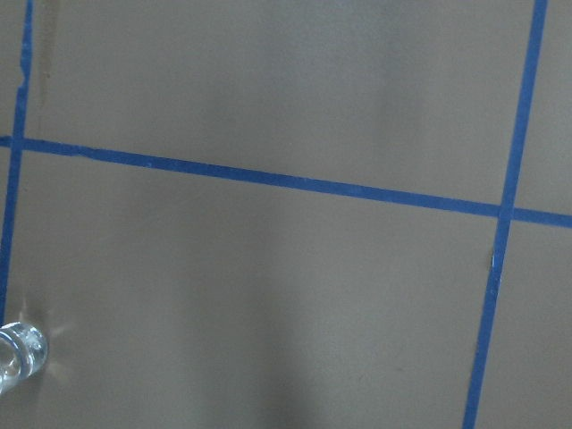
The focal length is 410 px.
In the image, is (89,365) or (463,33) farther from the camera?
(89,365)

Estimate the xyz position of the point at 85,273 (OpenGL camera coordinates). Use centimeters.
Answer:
(-16.9, -5.1, -34.6)

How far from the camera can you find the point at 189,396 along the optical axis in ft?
1.143

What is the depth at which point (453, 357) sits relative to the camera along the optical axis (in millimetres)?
338

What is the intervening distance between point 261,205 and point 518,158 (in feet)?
0.682

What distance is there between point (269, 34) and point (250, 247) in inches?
6.75

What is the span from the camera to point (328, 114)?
13.04 inches

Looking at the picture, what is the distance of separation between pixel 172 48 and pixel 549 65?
0.298m

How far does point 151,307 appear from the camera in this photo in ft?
1.134

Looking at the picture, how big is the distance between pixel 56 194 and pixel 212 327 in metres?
0.170

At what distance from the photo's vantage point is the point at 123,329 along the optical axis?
348 millimetres

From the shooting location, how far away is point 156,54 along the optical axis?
1.095 ft

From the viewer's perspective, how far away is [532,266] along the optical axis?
0.331 m

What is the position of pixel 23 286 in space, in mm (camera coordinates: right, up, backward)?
(-223, -62, -349)

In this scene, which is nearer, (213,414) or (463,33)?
(463,33)

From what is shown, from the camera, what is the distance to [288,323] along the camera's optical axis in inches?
13.46

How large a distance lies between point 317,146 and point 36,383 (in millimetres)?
314

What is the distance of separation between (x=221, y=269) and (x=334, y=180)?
118 mm

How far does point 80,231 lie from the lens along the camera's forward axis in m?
0.344

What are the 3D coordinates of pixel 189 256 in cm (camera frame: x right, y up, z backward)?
(-8.1, -3.6, -34.2)
